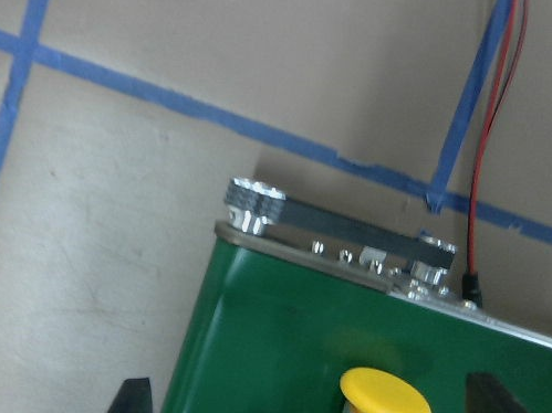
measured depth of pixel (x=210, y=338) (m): 0.226
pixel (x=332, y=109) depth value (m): 0.290
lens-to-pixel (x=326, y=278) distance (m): 0.226
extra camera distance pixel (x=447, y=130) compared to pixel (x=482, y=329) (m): 0.060
